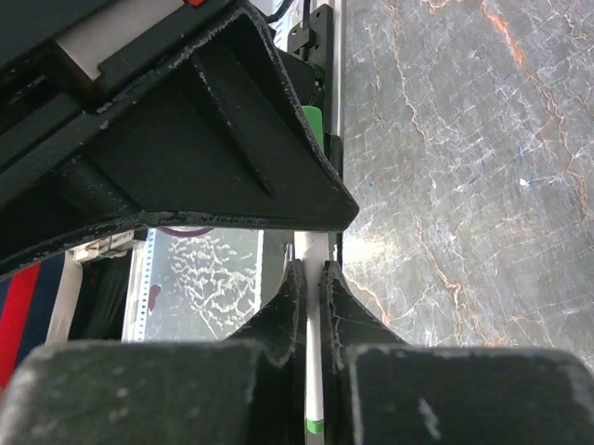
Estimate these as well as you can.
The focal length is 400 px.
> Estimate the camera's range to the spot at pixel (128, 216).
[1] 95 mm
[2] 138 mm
1
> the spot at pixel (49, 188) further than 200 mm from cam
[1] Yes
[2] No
2
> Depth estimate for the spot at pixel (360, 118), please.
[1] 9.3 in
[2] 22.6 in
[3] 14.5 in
3
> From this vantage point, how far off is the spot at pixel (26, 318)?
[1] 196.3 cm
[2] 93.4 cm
2
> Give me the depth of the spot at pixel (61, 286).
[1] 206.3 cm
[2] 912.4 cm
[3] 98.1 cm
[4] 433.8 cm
3
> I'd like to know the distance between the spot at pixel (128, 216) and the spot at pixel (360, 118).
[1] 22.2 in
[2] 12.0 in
2
